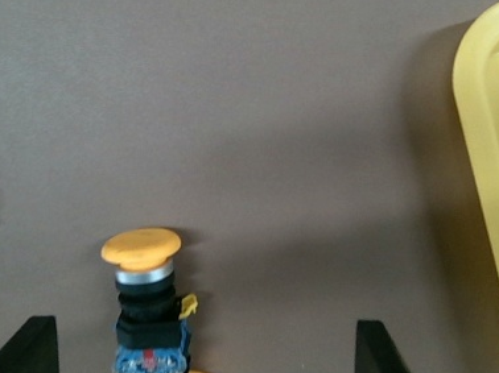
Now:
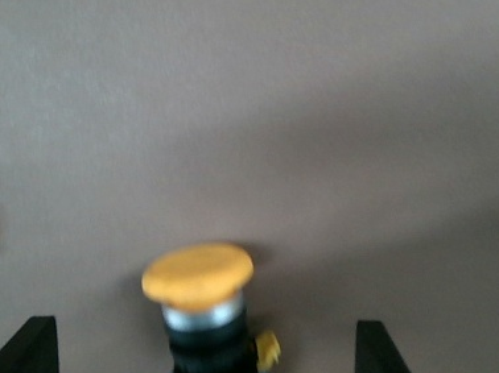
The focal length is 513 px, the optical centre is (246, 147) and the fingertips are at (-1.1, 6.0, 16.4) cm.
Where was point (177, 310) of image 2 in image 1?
[125, 271]
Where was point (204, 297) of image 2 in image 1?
[144, 263]
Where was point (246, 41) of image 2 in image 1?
[189, 85]
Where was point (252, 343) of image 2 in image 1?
[179, 301]
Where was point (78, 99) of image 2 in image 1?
[63, 116]
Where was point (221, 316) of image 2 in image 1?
[155, 277]
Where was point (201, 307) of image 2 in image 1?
[142, 270]
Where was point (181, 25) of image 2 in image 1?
[142, 69]
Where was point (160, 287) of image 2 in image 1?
[114, 255]
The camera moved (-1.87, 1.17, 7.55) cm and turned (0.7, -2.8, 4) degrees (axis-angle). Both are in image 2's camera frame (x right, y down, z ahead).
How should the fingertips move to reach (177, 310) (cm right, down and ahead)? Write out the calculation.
In image 1: (125, 271)
Lens distortion: small
Corrected for the turn = (125, 271) rotated by (-0.7, 2.8, -4) degrees = (160, 284)
Shift in y = 284 − 310 = -26 px
Pixels from centre = 284 − 147 = 137 px
Depth = (focal length × move down − pixels from centre × move ahead) ÷ shift = (513 × 1.17 − 137 × 7.55) ÷ (-26) = (600.21 − 1034.35) ÷ (-26) = -434.14 ÷ (-26) = 16.7 cm
Right of the camera = (x − centre x) × depth ÷ focal length = (177 − 246) × 16.7 ÷ 513 = -2.2 cm
Down from the camera = (y − centre y) × depth ÷ focal length = (310 − 147) × 16.7 ÷ 513 = 5.3 cm
Offset = (right, down, depth) − fingertips = (-2.2, 5.3, 16.7) − (-1.1, 6.0, 16.4) = (-1.1, -0.7, 0.3) cm
Between the fingers? yes
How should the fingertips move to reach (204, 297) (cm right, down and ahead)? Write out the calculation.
In image 1: (144, 263)
Lens distortion: small
Corrected for the turn = (144, 263) rotated by (-0.7, 2.8, -4) degrees = (178, 275)
Shift in x = 178 − 204 = -26 px
Pixels from centre = 178 − 246 = -68 px
Depth = (focal length × move right − pixels from centre × move ahead) ÷ shift = (513 × (-1.87) − (-68) × 7.55) ÷ (-26) = (-959.31 − (-513.4)) ÷ (-26) = -445.91 ÷ (-26) = 17.2 cm
Right of the camera = (x − centre x) × depth ÷ focal length = (204 − 246) × 17.2 ÷ 513 = -1.4 cm
Down from the camera = (y − centre y) × depth ÷ focal length = (297 − 147) × 17.2 ÷ 513 = 5.0 cm
Offset = (right, down, depth) − fingertips = (-1.4, 5.0, 17.2) − (-1.1, 6.0, 16.4) = (-0.3, -1.0, 0.8) cm
Between the fingers? maybe
